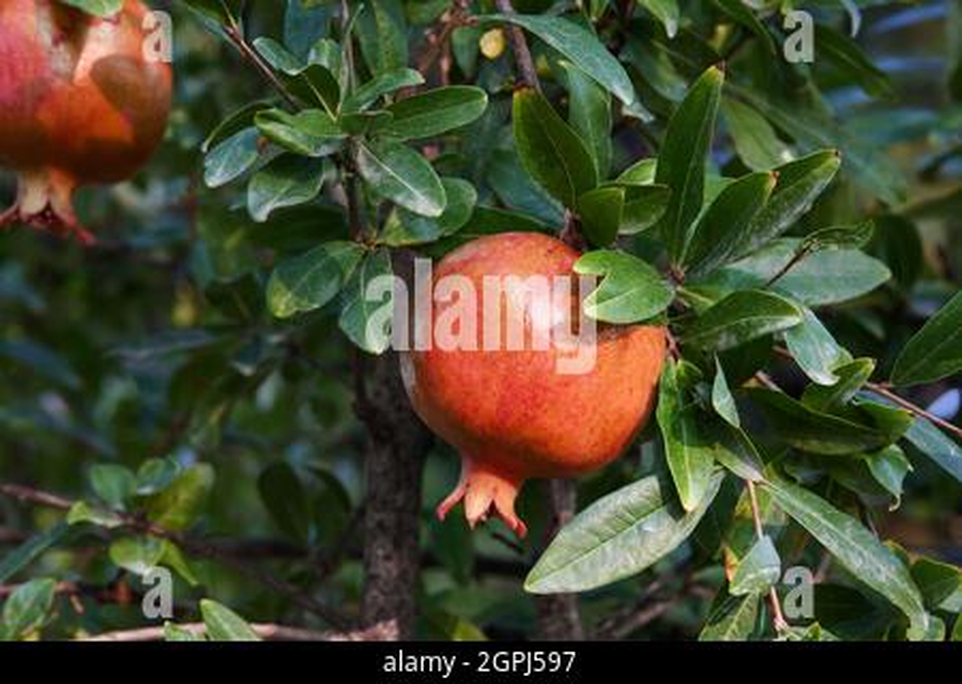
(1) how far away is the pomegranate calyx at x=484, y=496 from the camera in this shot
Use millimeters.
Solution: That's 777 mm.
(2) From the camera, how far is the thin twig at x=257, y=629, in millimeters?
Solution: About 891 mm.
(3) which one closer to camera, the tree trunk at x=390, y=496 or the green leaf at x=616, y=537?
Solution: The green leaf is closer to the camera.
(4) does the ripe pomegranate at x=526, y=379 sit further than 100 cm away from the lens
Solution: No
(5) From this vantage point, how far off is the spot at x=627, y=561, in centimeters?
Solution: The spot at x=627, y=561 sits about 77.3 cm away.
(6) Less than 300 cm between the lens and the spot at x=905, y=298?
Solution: Yes
